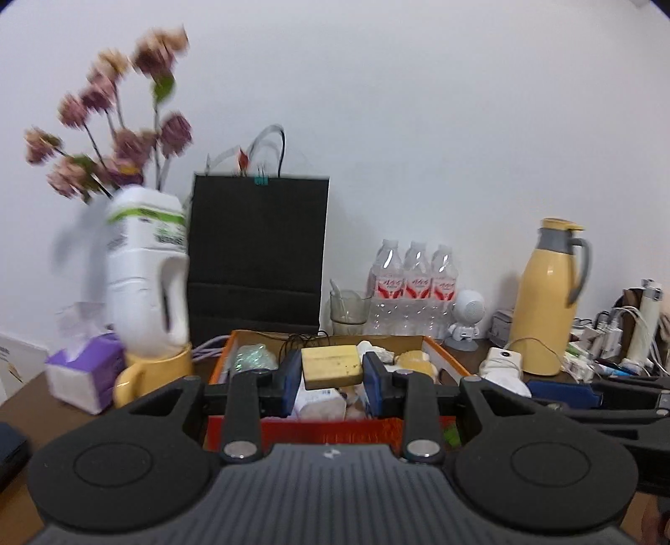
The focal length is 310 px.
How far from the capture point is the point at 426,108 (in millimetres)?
605

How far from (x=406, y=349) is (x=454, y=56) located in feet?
2.252

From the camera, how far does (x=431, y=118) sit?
61.0 centimetres

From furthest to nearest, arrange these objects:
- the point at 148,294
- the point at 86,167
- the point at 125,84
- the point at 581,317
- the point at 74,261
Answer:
the point at 581,317, the point at 74,261, the point at 125,84, the point at 86,167, the point at 148,294

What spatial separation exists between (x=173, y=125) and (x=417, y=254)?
53.2cm

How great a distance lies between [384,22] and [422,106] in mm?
241

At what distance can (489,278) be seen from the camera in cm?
70.3

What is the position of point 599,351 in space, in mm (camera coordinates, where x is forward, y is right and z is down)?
(483, 574, 153)

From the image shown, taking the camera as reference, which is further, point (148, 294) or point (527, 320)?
point (527, 320)

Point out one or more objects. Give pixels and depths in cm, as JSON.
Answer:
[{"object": "red-and-orange box", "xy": [335, 432], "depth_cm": 28.4}, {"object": "yellow block", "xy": [331, 366], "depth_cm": 15.0}]

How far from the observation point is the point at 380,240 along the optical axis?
663 mm

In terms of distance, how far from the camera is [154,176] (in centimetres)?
46.2

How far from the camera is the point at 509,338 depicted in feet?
1.936

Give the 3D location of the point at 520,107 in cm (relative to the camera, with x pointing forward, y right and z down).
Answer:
(61.3, 48.4, -45.0)

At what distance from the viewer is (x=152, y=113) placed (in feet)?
1.804

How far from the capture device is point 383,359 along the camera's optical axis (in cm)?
48.8

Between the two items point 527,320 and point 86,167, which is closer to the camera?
point 86,167

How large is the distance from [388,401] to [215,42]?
783mm
